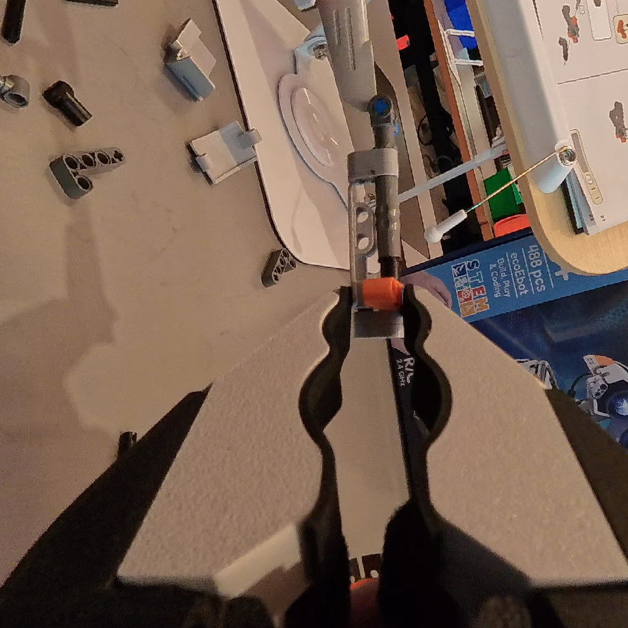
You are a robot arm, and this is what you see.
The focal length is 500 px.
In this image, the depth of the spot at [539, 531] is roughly 6.4 centimeters.
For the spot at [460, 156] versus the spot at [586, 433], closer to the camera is the spot at [586, 433].
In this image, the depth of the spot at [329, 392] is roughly 10.4 centimeters.
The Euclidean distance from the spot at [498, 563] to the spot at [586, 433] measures 3.1 centimeters.
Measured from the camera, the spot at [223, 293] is 27.2 centimeters away.
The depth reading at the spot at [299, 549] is 6.8 centimeters.
